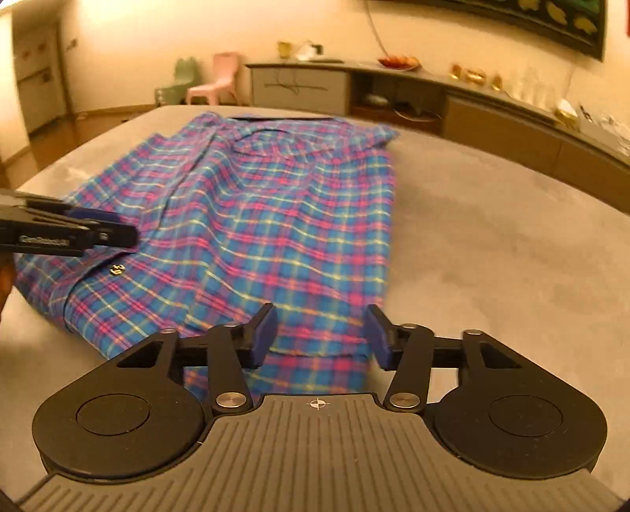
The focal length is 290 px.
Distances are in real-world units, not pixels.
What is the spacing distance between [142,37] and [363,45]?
93.28 inches

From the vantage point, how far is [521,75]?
104.0cm

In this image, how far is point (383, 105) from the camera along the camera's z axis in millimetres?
1431

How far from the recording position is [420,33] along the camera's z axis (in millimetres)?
1250

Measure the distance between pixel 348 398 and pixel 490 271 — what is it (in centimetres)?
22.8

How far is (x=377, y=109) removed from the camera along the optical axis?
1.403m

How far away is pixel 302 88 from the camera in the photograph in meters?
1.448

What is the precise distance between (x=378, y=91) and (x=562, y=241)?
1.567 metres

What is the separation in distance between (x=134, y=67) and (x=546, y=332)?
12.174ft

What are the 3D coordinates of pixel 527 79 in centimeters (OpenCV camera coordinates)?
(104.8, -89.5, 102.4)

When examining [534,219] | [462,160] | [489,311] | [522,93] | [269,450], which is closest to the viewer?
[269,450]

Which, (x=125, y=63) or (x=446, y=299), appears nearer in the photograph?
(x=446, y=299)

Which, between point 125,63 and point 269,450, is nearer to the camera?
point 269,450

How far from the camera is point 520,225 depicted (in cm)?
28.5

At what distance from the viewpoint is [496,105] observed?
1068mm

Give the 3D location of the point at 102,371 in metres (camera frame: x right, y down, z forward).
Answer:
(-0.060, 0.032, 0.059)

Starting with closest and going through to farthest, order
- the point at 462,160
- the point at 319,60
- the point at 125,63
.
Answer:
the point at 462,160 → the point at 319,60 → the point at 125,63

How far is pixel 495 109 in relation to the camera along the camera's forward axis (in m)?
1.066

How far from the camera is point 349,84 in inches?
52.25

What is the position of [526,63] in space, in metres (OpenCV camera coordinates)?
(1.124, -1.051, 1.056)

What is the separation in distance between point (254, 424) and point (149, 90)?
11.377 ft

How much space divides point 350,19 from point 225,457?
1.986 m

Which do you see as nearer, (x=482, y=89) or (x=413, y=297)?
(x=413, y=297)
